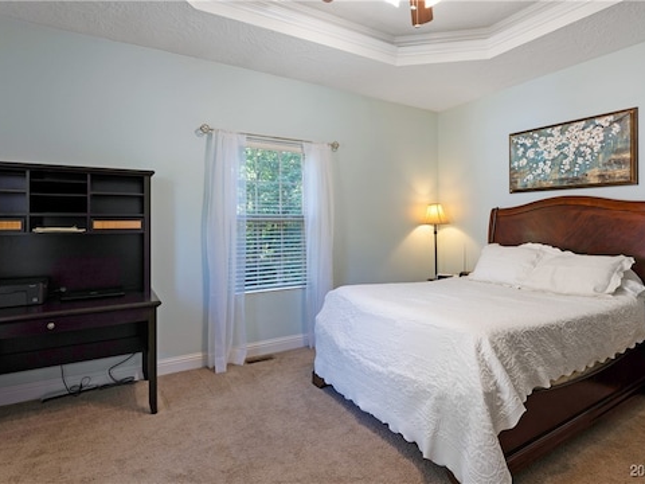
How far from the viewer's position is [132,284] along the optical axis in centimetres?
311

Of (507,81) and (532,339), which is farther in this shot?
(507,81)

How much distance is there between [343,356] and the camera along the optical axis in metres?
2.52

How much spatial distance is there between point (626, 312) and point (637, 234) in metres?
0.84

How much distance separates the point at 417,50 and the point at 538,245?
2.02 m

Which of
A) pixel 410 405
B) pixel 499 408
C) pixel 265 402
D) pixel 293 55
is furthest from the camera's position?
pixel 293 55

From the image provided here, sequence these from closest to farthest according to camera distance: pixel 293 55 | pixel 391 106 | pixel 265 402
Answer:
pixel 265 402 < pixel 293 55 < pixel 391 106

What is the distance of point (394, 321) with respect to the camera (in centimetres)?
211

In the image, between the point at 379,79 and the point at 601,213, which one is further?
the point at 379,79

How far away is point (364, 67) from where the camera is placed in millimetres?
3459

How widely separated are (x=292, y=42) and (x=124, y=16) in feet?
3.71

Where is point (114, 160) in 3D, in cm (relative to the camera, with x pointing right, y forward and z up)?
(-155, 312, 61)

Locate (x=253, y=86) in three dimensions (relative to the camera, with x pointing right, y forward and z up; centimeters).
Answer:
(-61, 359, 140)

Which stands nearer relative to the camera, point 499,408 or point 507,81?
point 499,408

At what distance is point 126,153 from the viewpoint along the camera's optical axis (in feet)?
10.3

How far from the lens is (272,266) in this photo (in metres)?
3.75

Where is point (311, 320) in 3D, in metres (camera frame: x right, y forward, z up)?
(-0.10, 3.84, -0.77)

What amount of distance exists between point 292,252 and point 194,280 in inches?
36.4

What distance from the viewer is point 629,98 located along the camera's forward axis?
114 inches

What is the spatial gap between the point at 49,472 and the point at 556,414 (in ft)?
8.24

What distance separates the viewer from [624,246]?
2798mm

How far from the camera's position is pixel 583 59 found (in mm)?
3117

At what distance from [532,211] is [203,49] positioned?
3.20 m
